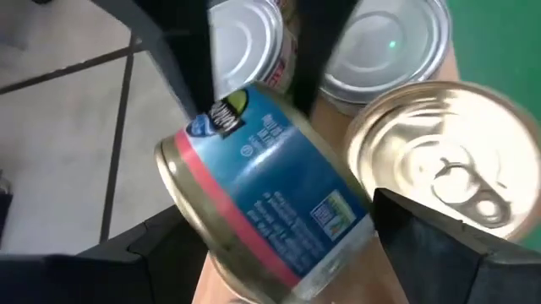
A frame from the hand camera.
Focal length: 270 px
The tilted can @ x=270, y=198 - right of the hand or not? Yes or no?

No

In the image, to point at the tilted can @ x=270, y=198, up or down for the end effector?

Camera frame says up.

